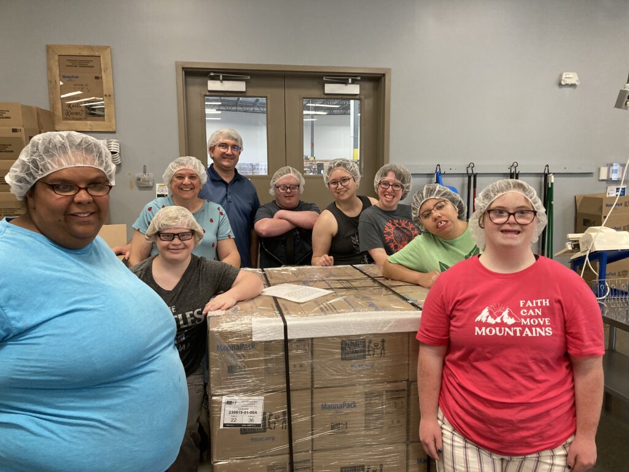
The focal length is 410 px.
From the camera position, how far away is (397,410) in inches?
57.7

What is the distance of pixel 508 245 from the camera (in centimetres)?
117

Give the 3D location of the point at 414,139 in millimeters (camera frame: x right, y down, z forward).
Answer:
(938, -904, 3830)

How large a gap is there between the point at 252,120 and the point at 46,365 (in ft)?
10.5

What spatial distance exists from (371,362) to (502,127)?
3334mm

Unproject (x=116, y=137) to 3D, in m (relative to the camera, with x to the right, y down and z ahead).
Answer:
(-1.65, -0.82, 3.42)

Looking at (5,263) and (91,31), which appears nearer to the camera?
(5,263)

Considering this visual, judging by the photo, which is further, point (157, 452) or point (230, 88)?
point (230, 88)

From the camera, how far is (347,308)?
4.87 feet

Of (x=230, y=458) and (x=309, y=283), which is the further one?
(x=309, y=283)

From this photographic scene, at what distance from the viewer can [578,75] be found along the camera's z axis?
398cm

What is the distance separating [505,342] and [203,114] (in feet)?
10.6

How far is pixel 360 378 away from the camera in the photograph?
56.3 inches

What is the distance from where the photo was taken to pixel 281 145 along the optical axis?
3799 millimetres

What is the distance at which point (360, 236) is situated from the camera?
217cm

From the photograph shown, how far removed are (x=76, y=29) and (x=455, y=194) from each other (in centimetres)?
326

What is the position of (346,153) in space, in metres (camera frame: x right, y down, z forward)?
(0.31, -0.79, 3.94)

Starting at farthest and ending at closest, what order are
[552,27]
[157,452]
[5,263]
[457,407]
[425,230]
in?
[552,27] → [425,230] → [457,407] → [157,452] → [5,263]

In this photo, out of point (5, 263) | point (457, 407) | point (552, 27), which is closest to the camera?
point (5, 263)

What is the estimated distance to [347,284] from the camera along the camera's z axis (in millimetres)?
1831

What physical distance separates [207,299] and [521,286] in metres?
1.14

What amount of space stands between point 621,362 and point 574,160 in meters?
2.62

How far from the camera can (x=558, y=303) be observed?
1127mm
